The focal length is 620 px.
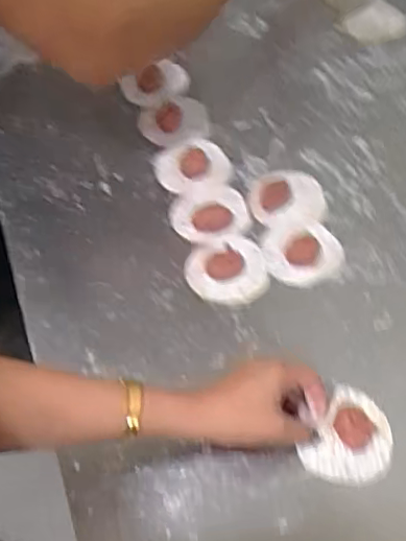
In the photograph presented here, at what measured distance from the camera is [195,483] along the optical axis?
1.696 ft

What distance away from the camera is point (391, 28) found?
839mm

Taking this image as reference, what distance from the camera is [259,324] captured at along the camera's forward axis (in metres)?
0.611

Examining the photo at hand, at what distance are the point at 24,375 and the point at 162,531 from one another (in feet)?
0.621

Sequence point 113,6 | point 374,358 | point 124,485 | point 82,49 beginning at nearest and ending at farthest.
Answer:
point 124,485 → point 374,358 → point 113,6 → point 82,49

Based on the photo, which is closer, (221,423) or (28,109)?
(221,423)

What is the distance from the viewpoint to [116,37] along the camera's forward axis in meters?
0.776

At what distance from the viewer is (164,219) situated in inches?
27.75

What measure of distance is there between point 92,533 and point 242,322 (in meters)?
0.241

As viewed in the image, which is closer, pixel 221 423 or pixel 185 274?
pixel 221 423

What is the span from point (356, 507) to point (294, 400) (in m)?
0.098

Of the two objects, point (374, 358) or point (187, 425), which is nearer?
point (187, 425)

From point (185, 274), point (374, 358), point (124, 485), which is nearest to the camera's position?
point (124, 485)

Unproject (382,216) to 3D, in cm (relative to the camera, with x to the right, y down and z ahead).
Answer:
(19.4, -5.7, 67.7)

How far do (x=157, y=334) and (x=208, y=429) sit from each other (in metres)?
0.158

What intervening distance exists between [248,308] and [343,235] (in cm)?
14.0

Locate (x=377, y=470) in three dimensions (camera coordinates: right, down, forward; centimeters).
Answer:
(15.1, 17.3, 51.8)

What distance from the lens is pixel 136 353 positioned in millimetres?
602

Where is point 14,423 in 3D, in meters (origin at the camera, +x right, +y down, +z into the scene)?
(-0.129, 0.104, 0.418)

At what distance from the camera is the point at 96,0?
72.1 cm

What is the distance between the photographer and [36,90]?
82.0 cm

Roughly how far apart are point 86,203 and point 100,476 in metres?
0.328

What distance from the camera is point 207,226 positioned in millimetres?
696
